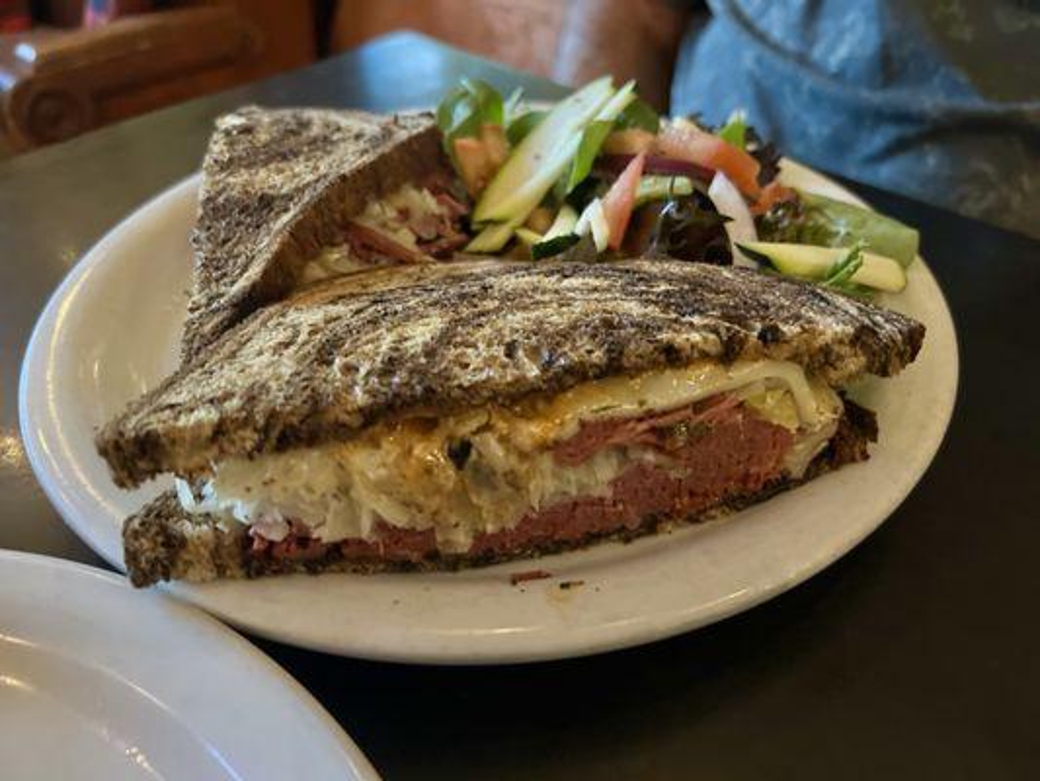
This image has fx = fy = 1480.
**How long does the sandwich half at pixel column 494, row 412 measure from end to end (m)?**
0.163 m

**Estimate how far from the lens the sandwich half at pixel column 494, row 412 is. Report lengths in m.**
0.291 m

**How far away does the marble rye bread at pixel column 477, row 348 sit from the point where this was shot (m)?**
0.300 m

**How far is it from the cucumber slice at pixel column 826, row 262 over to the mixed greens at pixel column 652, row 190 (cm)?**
5.3 cm

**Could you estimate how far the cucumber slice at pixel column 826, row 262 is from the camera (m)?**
0.373 m

